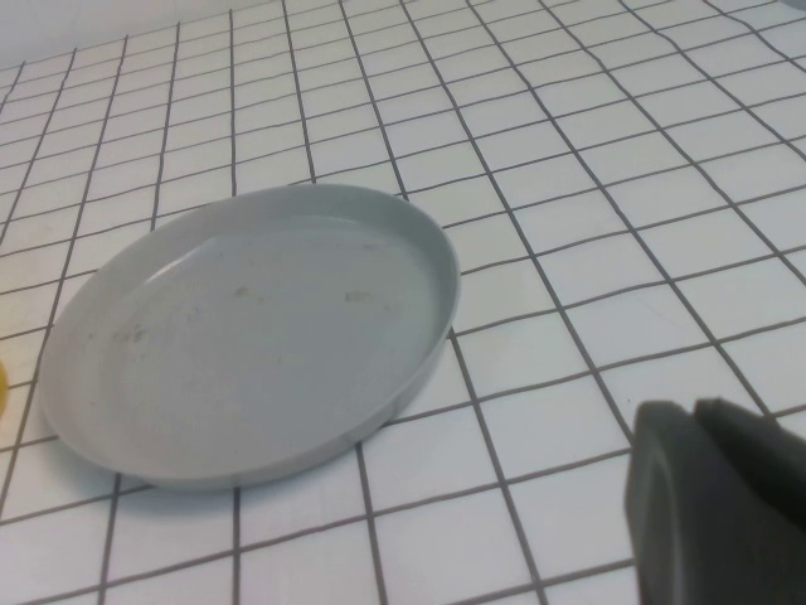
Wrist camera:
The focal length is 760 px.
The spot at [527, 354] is 0 mm above the table.
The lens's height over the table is 232 mm.
